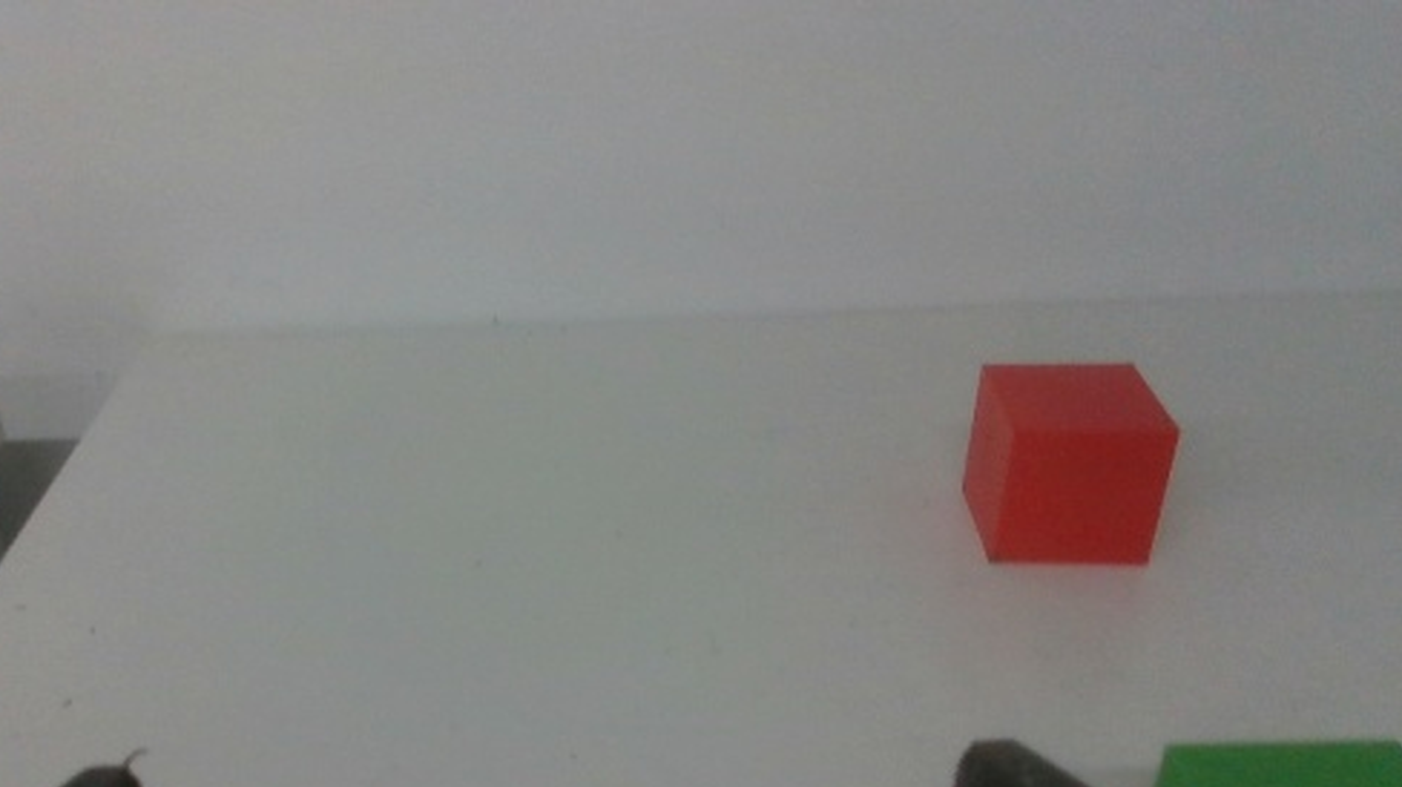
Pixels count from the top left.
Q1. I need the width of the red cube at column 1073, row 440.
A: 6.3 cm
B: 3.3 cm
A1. A

